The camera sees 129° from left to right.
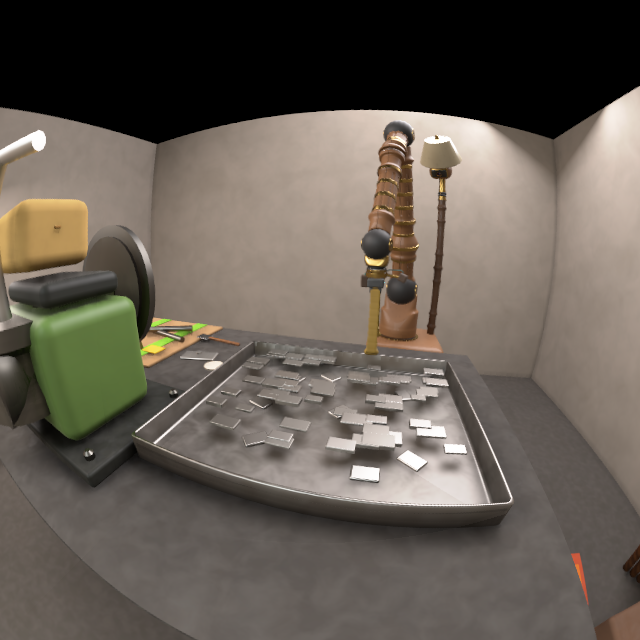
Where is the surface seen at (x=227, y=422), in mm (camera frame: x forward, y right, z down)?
(550, -195, 216)

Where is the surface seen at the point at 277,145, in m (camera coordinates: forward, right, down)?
(2.443, -0.424, -1.740)

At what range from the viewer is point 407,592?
23.3 cm

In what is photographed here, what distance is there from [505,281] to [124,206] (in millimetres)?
4093

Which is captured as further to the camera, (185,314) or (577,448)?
(185,314)

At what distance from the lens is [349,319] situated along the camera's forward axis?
8.894 ft

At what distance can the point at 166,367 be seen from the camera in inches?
33.54

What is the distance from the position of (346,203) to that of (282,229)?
2.188 ft

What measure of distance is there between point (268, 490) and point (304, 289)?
7.998 feet

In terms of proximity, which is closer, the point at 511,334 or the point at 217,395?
the point at 217,395

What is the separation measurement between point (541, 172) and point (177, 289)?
4.181m

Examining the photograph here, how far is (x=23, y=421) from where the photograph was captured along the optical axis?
0.994 feet

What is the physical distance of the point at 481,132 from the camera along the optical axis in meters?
1.952

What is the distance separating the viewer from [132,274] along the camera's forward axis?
0.574m

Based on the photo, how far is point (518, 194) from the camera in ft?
6.617

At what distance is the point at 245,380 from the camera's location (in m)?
0.743

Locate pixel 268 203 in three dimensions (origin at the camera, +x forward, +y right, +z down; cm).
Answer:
(261.5, -50.9, -115.1)

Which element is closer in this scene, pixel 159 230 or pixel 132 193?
pixel 132 193

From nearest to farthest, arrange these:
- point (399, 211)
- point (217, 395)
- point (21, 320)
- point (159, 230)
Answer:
point (21, 320) → point (217, 395) → point (399, 211) → point (159, 230)

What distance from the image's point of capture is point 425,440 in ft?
1.822

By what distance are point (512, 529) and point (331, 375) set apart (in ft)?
2.114

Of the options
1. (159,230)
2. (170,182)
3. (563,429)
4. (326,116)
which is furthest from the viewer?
(159,230)

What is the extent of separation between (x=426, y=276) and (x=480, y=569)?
95.83 inches
